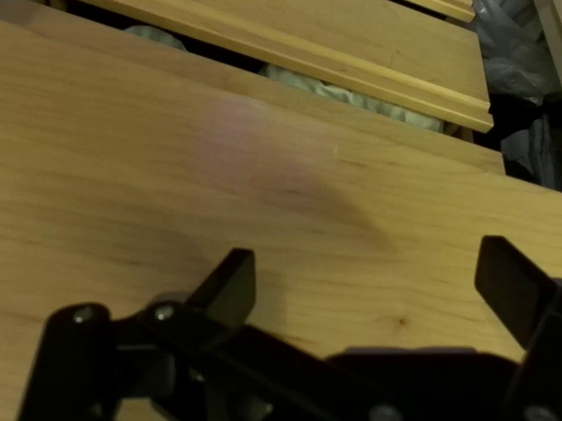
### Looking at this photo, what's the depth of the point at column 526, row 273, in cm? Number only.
13.2

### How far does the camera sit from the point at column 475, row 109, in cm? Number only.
59.7

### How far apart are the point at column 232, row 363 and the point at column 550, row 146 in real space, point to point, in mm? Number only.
1027

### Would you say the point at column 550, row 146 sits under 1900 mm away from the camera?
Yep

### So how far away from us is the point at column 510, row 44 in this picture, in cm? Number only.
89.2

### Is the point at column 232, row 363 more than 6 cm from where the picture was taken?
Yep

